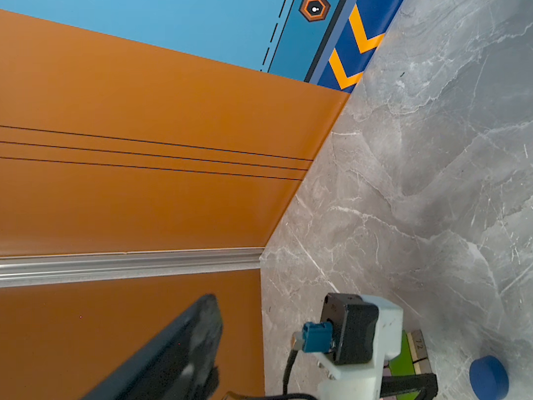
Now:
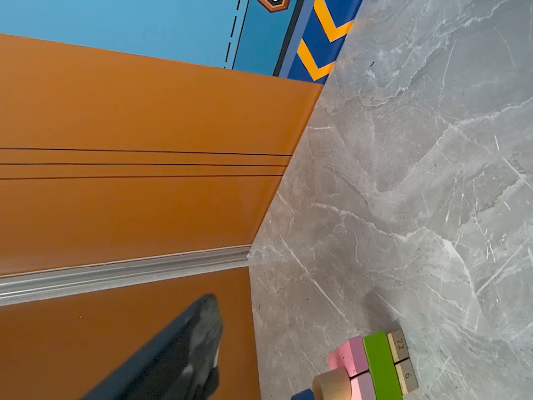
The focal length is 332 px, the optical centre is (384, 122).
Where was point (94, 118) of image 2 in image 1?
[137, 109]
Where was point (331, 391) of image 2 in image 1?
moved
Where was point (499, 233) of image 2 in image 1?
[525, 236]
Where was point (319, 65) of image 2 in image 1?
[348, 74]
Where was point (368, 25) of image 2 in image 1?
[400, 39]
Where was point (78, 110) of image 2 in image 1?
[124, 100]
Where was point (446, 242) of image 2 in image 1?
[471, 245]
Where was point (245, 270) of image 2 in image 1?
[257, 272]
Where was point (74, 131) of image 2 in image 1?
[118, 120]
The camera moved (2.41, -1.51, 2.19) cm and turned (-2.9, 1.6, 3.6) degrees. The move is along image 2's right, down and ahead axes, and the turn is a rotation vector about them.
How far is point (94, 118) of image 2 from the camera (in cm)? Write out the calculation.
In image 1: (137, 109)
Lens distortion: small
Corrected for the turn = (137, 109) rotated by (2.9, -1.6, -3.6) degrees = (121, 108)
Shift in x = 121 - 94 = 27 px
Pixels from centre = 121 - 384 = -263 px
Depth = (focal length × move right - pixels from centre × move ahead) / shift = (332 × 2.41 - (-263) × 2.19) / 27 = (800.12 - (-575.97)) / 27 = 1376.09 / 27 = 51.0 cm
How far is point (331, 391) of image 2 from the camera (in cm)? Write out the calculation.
In image 1: it moved, so can't triangulate
Depth ≈ 31.5 cm
